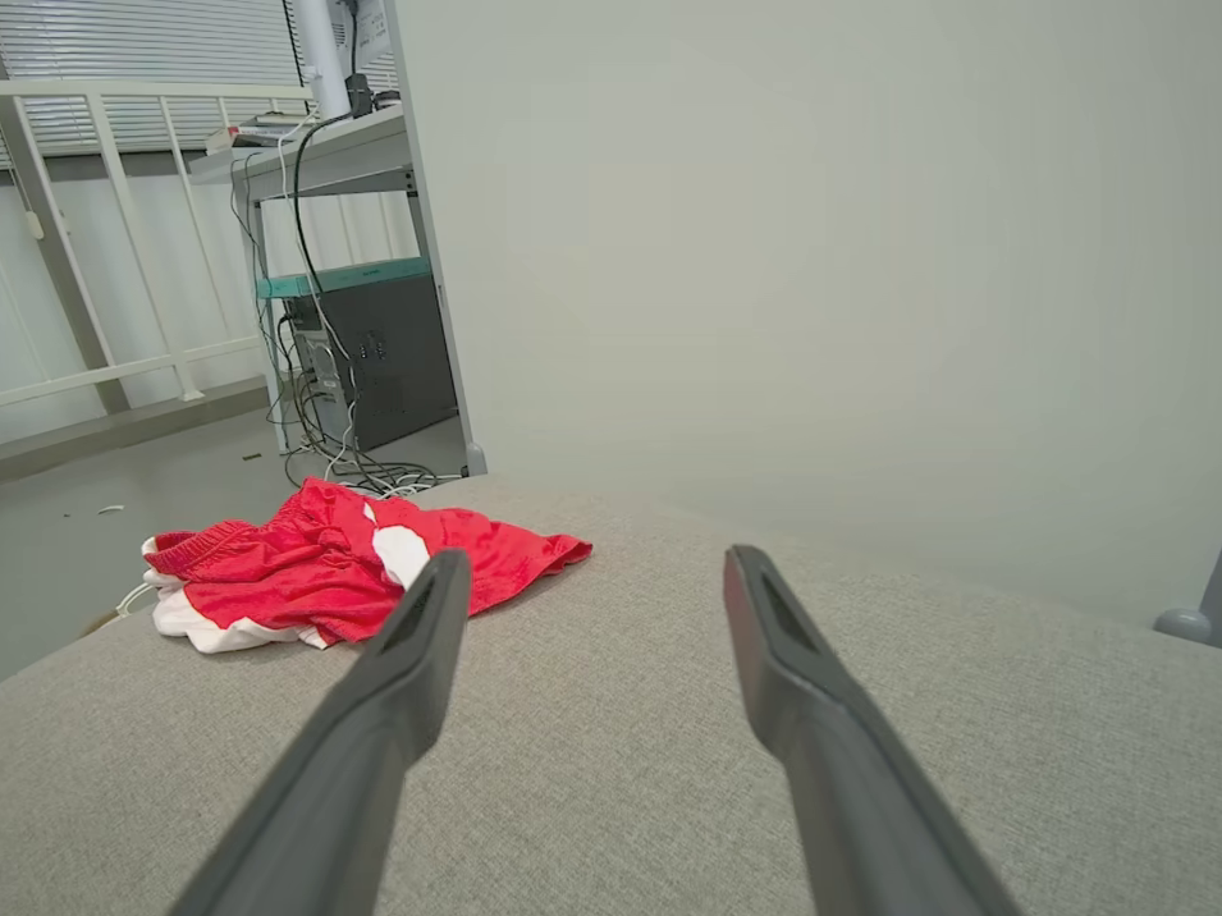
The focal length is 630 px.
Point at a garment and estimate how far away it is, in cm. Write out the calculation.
Pixel: (289, 580)
Endpoints: (159, 597), (505, 523)
Size in the image = √((505 - 159)² + (597 - 523)²) = 354 px
Actual size ≈ 24.8 cm
Depth = focal length × actual size / size in the image = 630 × 24.8 / 354 = 44.1 cm
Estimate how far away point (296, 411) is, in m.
1.881
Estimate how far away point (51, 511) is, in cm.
172.5
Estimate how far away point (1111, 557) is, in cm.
54.7
